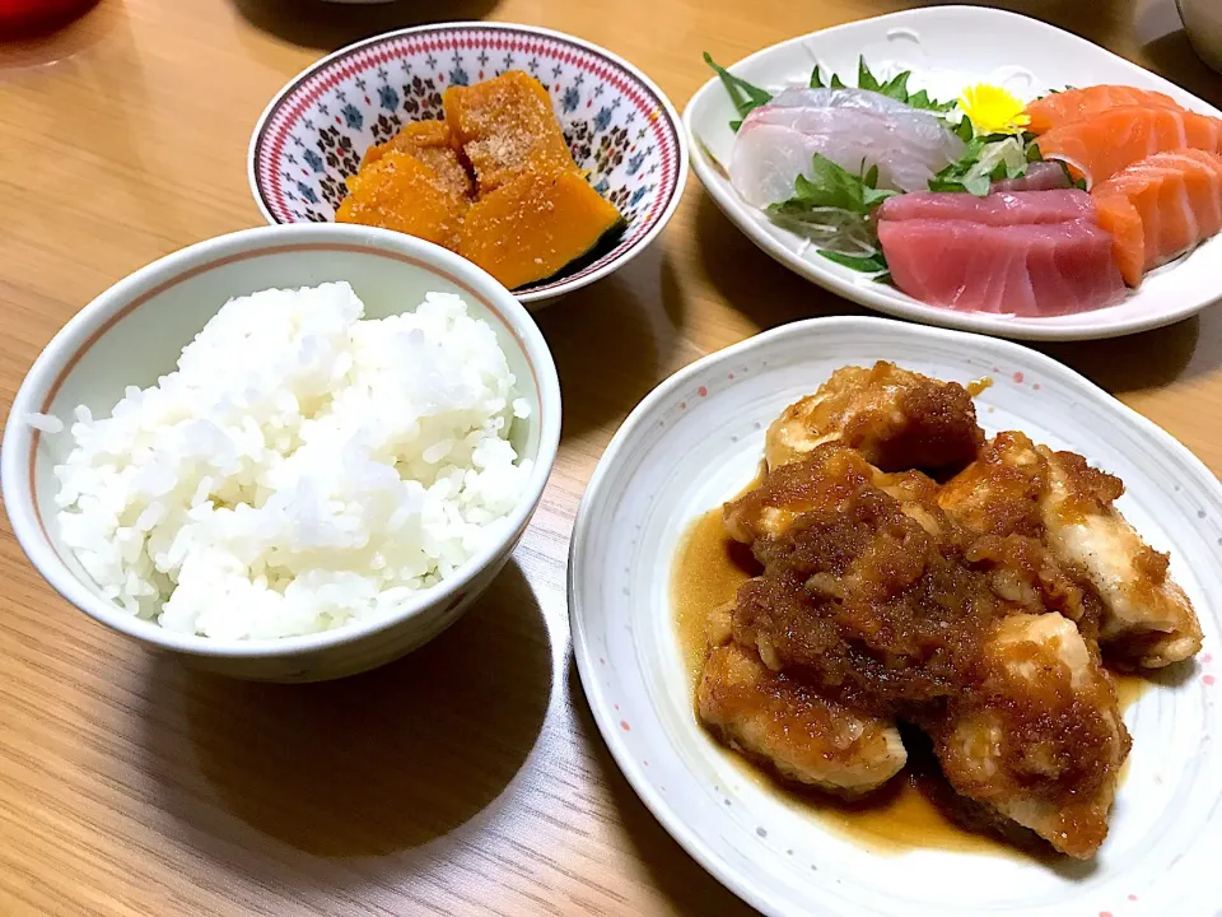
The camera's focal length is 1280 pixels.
distance camera the point at column 666, row 712
A) 4in
B) 13in
C) 8in
B)
How far from the white rice near column 297, row 466 is the floral patterned bowl near column 414, row 88?
A) 3in
B) 5in
C) 8in
C)
How far from the simmered kabocha pumpkin near column 486, row 182 is the chicken dish near column 936, row 608?
A) 3in
B) 14in
C) 5in
D) 8in
D)
Estimate the extra distance from the camera to the point at column 1123, row 26 compared with the simmered kabocha pumpkin near column 486, row 182.
A) 7in
B) 56in
C) 14in
D) 28in
A)
